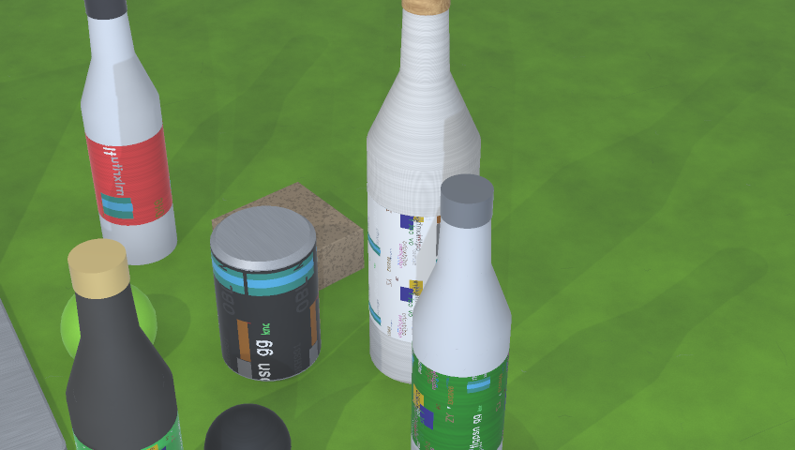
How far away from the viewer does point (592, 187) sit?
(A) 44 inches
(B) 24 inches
(A) 44 inches

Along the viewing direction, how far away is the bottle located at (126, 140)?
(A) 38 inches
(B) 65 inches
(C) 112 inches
(A) 38 inches

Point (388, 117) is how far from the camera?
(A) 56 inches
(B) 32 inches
(B) 32 inches

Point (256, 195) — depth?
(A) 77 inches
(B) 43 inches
(B) 43 inches

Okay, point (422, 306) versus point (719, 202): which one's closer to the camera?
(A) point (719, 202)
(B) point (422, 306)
(B) point (422, 306)

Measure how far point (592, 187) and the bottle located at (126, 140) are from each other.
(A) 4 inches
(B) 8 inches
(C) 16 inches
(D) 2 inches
(C) 16 inches

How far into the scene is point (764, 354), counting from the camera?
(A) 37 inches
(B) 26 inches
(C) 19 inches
(A) 37 inches

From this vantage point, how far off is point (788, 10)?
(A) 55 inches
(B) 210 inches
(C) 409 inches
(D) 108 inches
(A) 55 inches

